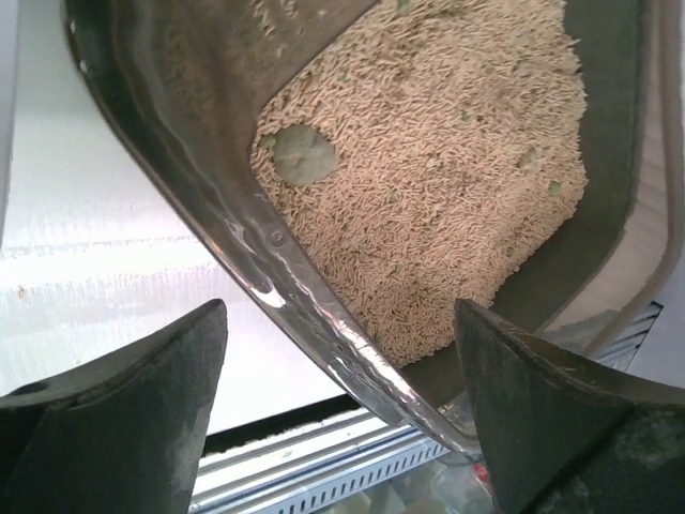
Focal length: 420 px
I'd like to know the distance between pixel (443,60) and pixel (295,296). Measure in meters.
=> 0.163
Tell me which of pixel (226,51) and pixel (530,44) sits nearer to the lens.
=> pixel (226,51)
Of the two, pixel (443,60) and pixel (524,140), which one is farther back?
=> pixel (524,140)
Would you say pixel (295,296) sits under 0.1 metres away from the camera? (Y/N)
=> N
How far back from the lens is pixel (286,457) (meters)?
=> 0.356
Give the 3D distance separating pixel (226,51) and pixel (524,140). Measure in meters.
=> 0.233
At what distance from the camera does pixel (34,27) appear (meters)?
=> 0.156
